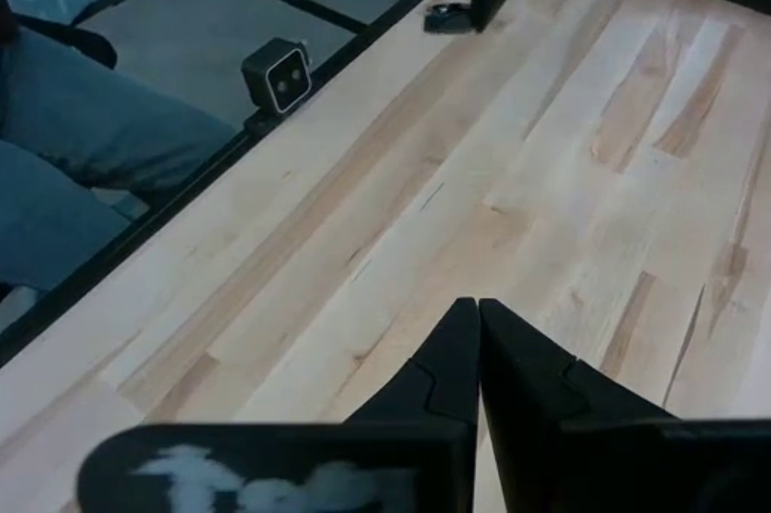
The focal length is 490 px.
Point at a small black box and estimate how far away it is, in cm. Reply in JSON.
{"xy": [278, 73], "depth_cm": 38.8}
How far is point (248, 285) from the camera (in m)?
0.334
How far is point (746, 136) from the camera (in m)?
0.442
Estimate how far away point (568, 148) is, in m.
0.422
